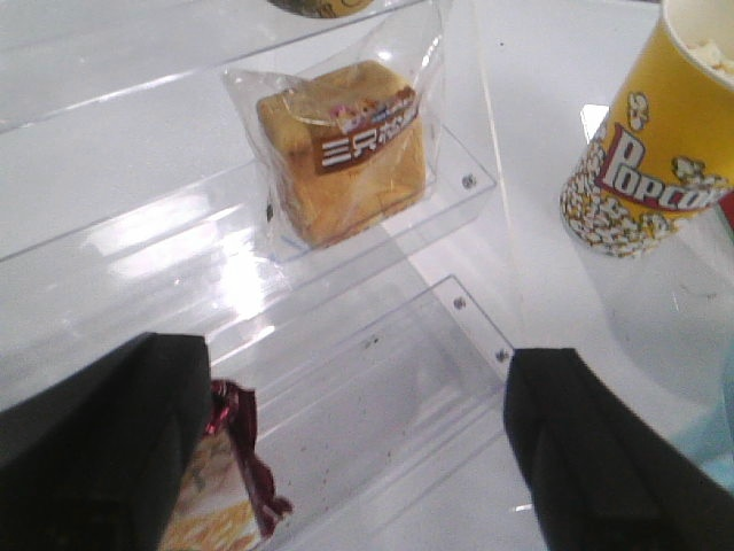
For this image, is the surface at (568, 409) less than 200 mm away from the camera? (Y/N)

Y

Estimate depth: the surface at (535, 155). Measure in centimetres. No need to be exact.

51 cm

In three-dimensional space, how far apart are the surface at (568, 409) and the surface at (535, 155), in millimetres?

452 mm

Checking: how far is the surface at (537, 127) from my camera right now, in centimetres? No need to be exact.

53 cm

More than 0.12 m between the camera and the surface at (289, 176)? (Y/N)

Y

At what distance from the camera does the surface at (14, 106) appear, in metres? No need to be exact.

0.45 m

